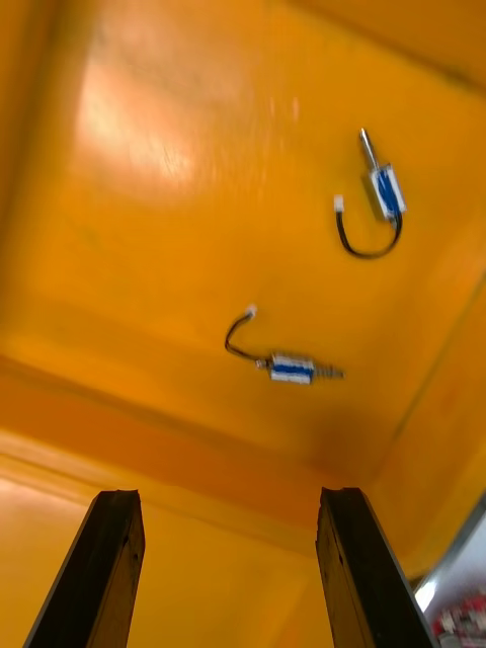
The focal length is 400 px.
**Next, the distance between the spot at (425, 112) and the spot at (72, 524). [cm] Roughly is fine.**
About 38cm apart.

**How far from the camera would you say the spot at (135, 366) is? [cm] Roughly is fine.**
Close to 28cm.

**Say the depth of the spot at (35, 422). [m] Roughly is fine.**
About 0.23m from the camera.

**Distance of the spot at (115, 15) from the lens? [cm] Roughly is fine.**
It's roughly 22cm from the lens.

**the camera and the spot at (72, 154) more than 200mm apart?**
Yes.

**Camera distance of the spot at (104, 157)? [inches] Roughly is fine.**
About 10in.

